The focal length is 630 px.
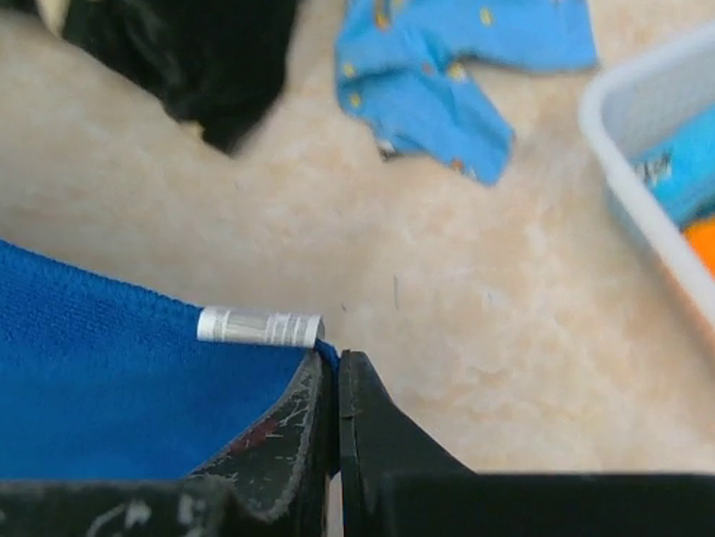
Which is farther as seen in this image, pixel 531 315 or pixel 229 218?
pixel 229 218

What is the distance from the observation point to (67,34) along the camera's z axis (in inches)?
18.83

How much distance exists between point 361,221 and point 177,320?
0.33m

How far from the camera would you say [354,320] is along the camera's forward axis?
1.462 ft

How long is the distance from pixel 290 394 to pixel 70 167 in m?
0.47

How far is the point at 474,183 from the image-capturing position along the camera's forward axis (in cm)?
47.7

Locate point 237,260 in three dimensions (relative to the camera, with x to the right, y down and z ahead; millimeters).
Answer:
(-90, -6, 470)

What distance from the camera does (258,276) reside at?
1.519 ft

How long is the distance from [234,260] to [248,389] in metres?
0.32

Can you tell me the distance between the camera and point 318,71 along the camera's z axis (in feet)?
1.73

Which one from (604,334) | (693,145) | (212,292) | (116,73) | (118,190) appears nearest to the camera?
(693,145)

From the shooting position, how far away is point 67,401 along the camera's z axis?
17.4cm

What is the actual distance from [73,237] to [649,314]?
42.9 centimetres

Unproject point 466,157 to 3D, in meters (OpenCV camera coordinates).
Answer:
(0.083, -0.085, 0.481)

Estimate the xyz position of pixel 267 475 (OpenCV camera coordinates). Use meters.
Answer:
(-0.011, 0.025, 0.076)

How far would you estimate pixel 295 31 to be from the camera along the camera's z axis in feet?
1.78

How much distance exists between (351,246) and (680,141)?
0.759 feet

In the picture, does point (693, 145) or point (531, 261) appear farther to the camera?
point (531, 261)

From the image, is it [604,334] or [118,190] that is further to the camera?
[118,190]

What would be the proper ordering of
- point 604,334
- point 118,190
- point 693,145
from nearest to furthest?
point 693,145 < point 604,334 < point 118,190

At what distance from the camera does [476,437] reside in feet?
1.34

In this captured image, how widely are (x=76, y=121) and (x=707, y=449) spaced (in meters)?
0.54

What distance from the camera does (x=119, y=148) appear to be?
0.51m
